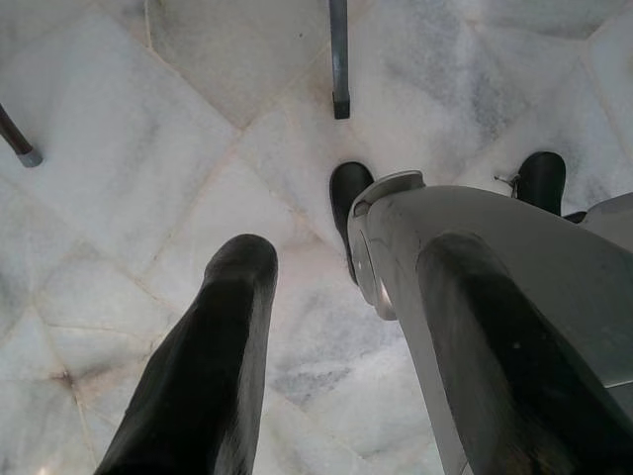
[request] Which one is closer to the lens, the spot at pixel [180, 326] or the spot at pixel [611, 90], in this image?
[reply] The spot at pixel [180, 326]
[request] distance from camera to the spot at pixel [15, 103]? In cm, please.
[reply] 56.5 cm
[request] At what distance from the camera does the spot at pixel [592, 57] appear? In cm, please.
[reply] 55.7 cm
